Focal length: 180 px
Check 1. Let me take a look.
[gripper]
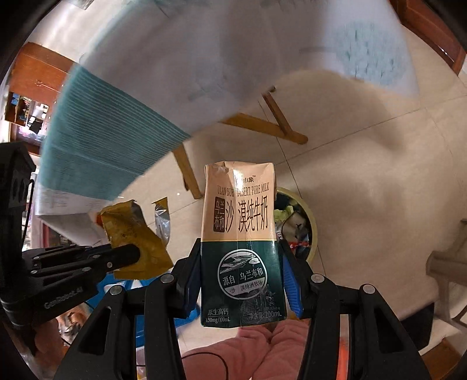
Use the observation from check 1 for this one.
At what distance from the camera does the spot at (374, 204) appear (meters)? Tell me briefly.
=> Close to 0.496m.
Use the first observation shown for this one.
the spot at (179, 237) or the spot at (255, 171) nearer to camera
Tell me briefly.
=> The spot at (255, 171), I think.
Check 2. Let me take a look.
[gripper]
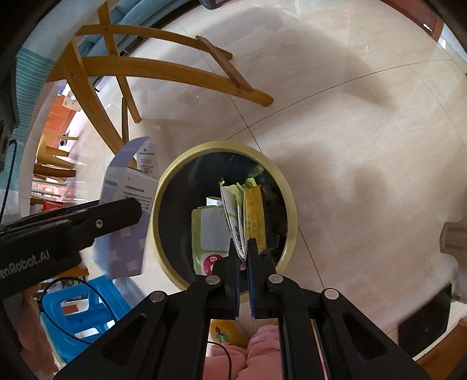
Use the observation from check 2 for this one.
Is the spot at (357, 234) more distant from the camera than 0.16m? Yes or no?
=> Yes
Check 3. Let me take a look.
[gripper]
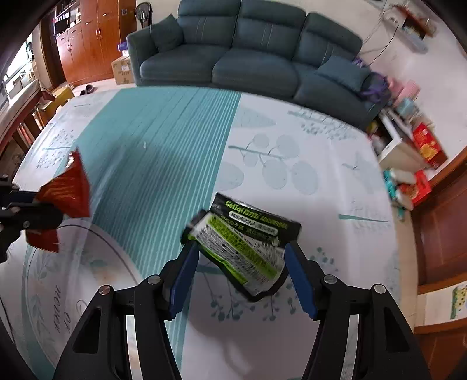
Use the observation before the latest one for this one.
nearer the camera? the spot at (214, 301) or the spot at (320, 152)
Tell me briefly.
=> That's the spot at (214, 301).
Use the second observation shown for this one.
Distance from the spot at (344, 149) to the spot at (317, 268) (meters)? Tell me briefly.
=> Looks like 0.318m.
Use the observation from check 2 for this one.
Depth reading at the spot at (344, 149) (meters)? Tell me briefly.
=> Looks like 0.409m.
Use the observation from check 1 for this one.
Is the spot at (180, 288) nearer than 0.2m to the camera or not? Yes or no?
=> Yes
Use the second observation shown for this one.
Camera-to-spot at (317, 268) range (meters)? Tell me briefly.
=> It's roughly 0.406m from the lens.
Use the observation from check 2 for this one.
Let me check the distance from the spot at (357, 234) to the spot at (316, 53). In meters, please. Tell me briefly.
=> My estimate is 0.622m.
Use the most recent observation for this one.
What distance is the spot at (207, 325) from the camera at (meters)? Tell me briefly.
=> 0.110m or so.
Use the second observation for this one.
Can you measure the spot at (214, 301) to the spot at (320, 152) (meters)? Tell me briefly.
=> 0.457m
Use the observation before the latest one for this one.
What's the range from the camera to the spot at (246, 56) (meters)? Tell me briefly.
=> That's 0.539m.
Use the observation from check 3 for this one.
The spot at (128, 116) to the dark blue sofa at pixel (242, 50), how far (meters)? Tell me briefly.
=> Just about 1.401m.
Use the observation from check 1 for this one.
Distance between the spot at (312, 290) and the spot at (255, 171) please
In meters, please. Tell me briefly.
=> The distance is about 0.079m.
